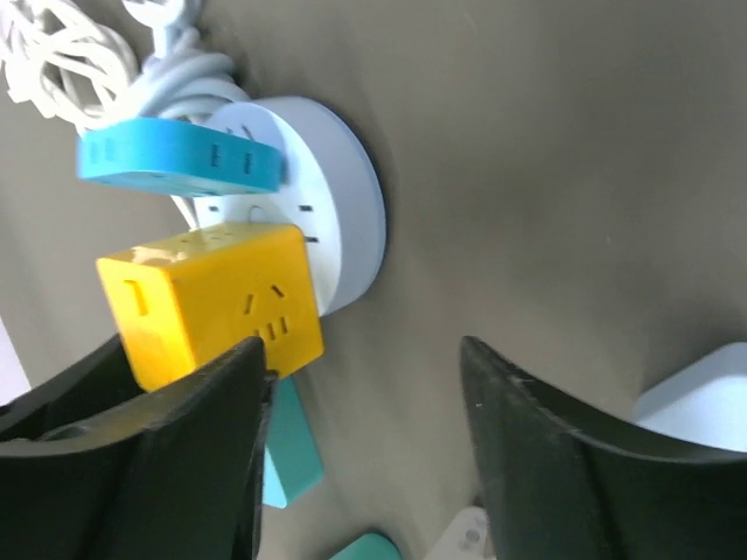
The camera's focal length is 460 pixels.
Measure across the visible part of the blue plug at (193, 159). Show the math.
Real size ≈ 7.1 cm
Endpoints: (79, 147), (282, 169)
Apparent size = sqrt((282 - 79)^2 + (169 - 147)^2) = 204 px
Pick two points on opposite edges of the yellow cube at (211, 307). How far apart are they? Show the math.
Real size ≈ 7.8 cm
Endpoints: (118, 325), (312, 289)
Apparent size = sqrt((312 - 118)^2 + (325 - 289)^2) = 197 px
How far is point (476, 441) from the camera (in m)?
0.127
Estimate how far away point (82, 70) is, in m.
0.281
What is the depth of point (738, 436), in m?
0.112
